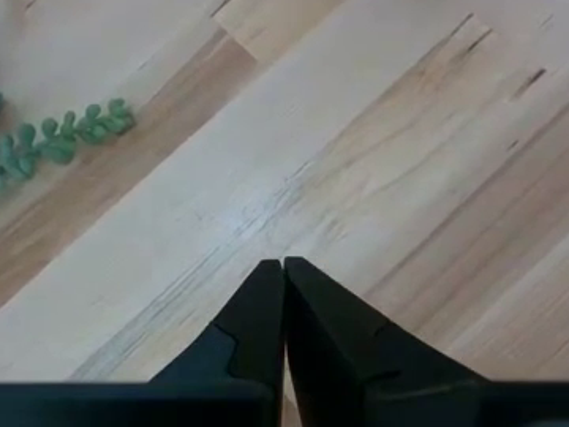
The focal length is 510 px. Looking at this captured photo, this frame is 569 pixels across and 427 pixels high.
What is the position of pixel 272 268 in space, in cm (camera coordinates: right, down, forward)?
(-0.3, 1.0, 10.0)

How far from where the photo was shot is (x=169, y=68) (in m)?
0.229

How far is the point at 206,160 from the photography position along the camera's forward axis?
8.61 inches

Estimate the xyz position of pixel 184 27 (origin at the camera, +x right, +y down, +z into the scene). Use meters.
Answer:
(-0.047, -0.087, 0.232)

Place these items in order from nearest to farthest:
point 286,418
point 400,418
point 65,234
point 400,418 < point 286,418 < point 65,234

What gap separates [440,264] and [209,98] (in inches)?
4.64

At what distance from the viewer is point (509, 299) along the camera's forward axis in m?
0.198

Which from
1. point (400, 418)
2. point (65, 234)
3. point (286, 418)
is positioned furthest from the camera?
point (65, 234)

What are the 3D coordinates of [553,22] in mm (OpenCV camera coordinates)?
(109, -78, 217)

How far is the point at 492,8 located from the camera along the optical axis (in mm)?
221

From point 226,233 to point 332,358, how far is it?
144mm

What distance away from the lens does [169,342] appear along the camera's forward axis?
205 mm

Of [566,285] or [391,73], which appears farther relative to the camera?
[391,73]

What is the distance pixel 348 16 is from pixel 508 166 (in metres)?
0.092

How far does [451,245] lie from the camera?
203 mm

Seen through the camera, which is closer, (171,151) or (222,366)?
(222,366)

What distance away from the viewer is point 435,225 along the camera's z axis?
0.205 m

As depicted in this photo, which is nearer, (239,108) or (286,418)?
(286,418)

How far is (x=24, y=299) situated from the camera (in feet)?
0.700

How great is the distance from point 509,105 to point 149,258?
15.9 cm

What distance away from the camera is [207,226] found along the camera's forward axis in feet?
0.698

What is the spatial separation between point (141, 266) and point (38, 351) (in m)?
0.057

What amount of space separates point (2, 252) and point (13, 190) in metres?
0.029
